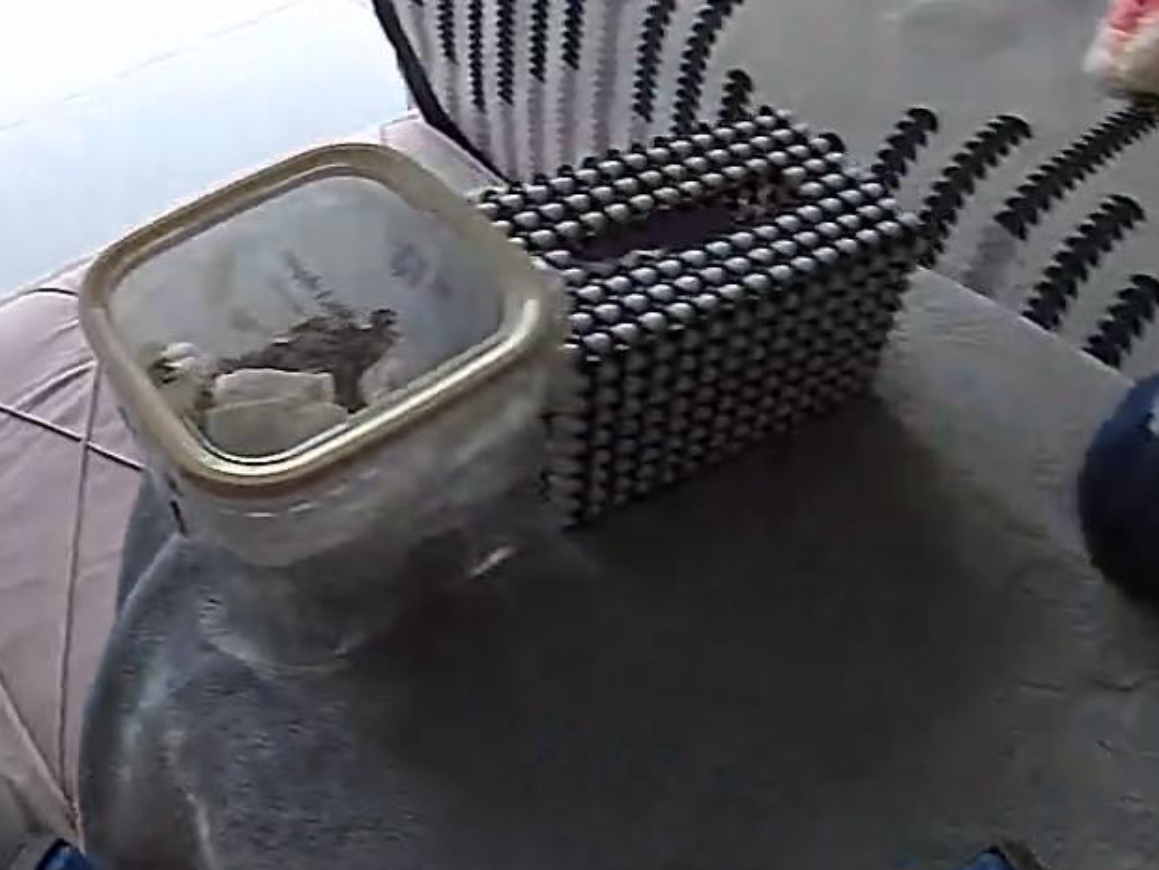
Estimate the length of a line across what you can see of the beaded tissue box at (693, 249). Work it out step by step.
Actual span ≈ 14.7 cm
Endpoints: (659, 139), (755, 444)
Apparent span = √((755 - 659)² + (444 - 139)²) = 320 px
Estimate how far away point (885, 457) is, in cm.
53.3
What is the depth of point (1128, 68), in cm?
30.0
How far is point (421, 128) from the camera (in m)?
1.189
